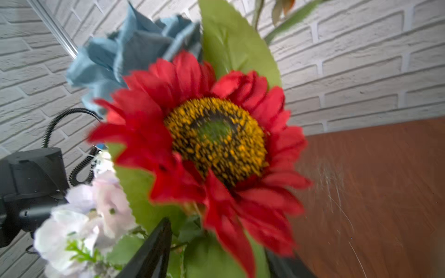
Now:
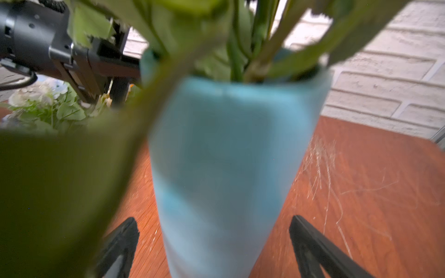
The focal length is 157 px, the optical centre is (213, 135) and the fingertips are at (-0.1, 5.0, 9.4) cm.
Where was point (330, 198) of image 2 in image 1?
[341, 220]
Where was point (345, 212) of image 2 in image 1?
[356, 230]
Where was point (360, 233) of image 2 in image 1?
[371, 247]
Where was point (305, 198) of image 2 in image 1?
[319, 226]
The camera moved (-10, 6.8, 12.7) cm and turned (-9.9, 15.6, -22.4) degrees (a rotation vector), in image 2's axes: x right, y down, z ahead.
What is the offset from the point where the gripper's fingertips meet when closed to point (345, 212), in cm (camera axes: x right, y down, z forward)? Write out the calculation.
In image 1: (356, 230)
Lens distortion: small
With the camera's turn undone = (356, 230) rotated by (9.9, -15.6, 22.4) degrees = (255, 215)
Shift in x = 255 - 345 = -90 px
Pixels from centre = 255 - 213 = 42 px
Depth = (focal length * move right - pixels from centre * move ahead) / shift = (157 * (-10) - 42 * 12.7) / (-90) = (-1570 - 533.4) / (-90) = -2103.4 / (-90) = 23.4 cm
Right of the camera ≈ 19.9 cm
Down from the camera ≈ 10.8 cm
From the fingertips = (right, down, depth) - fingertips = (19.9, 10.8, 23.4) - (-0.1, 5.0, 9.4) = (20.0, 5.8, 14.0) cm
Would closing now pinch that exact spot? no
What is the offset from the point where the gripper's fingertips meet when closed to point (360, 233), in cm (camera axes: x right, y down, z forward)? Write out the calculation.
In image 1: (371, 247)
Lens distortion: small
With the camera's turn undone = (371, 247) rotated by (9.9, -15.6, 22.4) degrees = (258, 228)
Shift in x = 258 - 360 = -102 px
Pixels from centre = 258 - 213 = 45 px
Depth = (focal length * move right - pixels from centre * move ahead) / shift = (157 * (-10) - 45 * 12.7) / (-102) = (-1570 - 571.5) / (-102) = -2141.5 / (-102) = 21.0 cm
Right of the camera ≈ 19.8 cm
Down from the camera ≈ 12.3 cm
From the fingertips = (right, down, depth) - fingertips = (19.8, 12.3, 21.0) - (-0.1, 5.0, 9.4) = (19.9, 7.3, 11.6) cm
Would closing now pinch that exact spot? no
